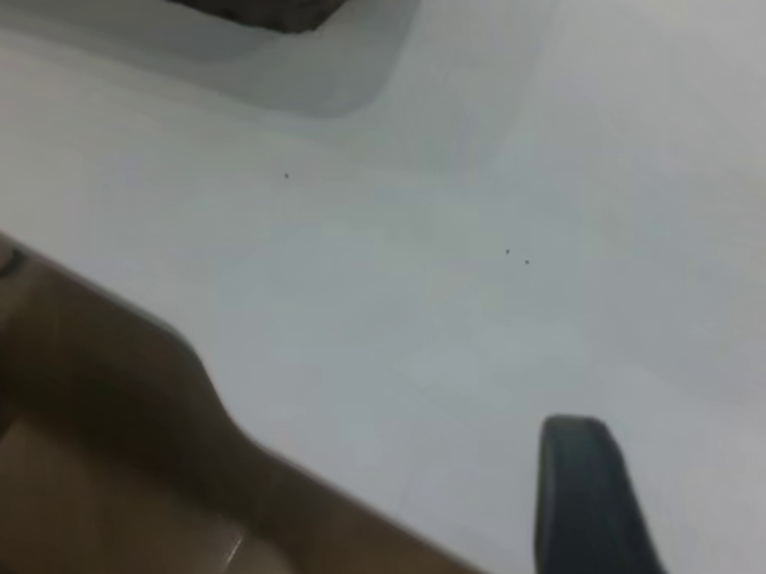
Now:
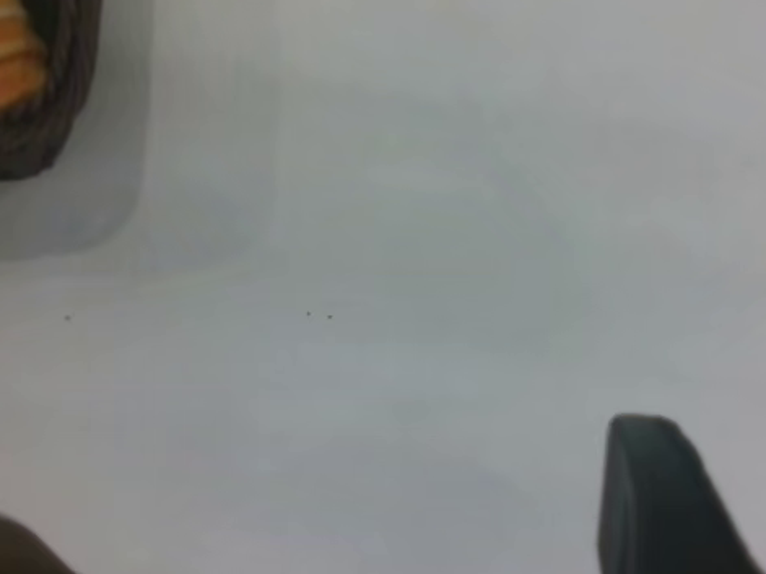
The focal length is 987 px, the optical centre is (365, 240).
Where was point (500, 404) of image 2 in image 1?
[670, 407]
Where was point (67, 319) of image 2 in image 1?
[285, 178]
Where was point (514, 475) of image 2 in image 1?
[661, 480]
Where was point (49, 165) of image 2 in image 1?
[314, 27]
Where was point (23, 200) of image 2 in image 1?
[279, 54]
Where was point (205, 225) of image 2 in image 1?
[439, 134]
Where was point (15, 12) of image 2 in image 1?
out of view
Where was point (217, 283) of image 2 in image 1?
[432, 193]
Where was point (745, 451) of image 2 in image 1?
out of view
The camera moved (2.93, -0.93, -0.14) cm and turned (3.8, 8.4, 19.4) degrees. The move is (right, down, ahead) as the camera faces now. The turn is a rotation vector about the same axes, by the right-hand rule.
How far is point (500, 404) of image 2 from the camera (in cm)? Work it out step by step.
Same point in image 1: (670, 407)
Lens distortion: small
Without the rotation = (670, 407) rotated by (-3.8, -8.4, -19.4) degrees = (569, 382)
Disparity in x = 569 − 500 = 69 px
Pixels from centre = 569 − 365 = 204 px
Depth = (focal length × move right − pixels from centre × move ahead) ÷ disparity = (987 × 2.93 − 204 × (-0.14)) ÷ 69 = (2891.91 − (-28.56)) ÷ 69 = 2920.47 ÷ 69 = 42.3 cm
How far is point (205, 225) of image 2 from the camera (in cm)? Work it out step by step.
Same point in image 1: (439, 134)
Lens distortion: small
Without the rotation = (439, 134) rotated by (-3.8, -8.4, -19.4) degrees = (268, 204)
Disparity in x = 268 − 205 = 63 px
Pixels from centre = 268 − 365 = -97 px
Depth = (focal length × move right − pixels from centre × move ahead) ÷ disparity = (987 × 2.93 − (-97) × (-0.14)) ÷ 63 = (2891.91 − 13.58) ÷ 63 = 2878.33 ÷ 63 = 45.7 cm
